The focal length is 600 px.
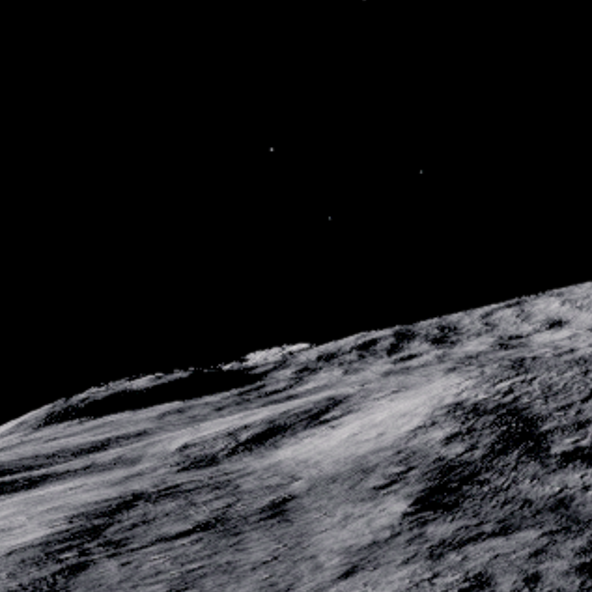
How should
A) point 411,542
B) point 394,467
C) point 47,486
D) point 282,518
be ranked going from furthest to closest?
point 47,486 → point 394,467 → point 282,518 → point 411,542

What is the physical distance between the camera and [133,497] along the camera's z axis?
88.7ft

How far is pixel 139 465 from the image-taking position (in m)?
41.1

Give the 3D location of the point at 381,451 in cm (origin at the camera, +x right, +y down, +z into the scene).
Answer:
(397, 737, 2678)

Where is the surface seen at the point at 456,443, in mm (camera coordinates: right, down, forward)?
(6942, 6580, 25169)

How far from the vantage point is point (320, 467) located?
85.3ft

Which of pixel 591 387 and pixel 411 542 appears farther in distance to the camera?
pixel 591 387

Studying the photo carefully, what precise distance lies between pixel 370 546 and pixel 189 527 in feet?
24.8

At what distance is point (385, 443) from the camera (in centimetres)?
2826

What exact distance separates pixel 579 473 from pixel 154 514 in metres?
15.5

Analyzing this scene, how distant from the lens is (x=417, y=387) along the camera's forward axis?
46.8 metres

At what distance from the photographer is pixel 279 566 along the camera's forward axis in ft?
47.0

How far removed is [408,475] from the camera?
2190 centimetres

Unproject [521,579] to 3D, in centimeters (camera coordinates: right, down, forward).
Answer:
(454, 574, 1117)

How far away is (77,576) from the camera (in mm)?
15895

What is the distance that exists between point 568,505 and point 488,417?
43.7 ft

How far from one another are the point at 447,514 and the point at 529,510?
2.24 meters

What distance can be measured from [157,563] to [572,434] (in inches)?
655

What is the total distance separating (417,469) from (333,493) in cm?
358

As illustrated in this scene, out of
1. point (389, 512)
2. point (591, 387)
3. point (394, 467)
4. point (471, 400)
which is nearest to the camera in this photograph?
point (389, 512)

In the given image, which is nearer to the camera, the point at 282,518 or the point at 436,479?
the point at 282,518

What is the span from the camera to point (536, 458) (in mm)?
20991

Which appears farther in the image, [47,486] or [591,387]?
[47,486]
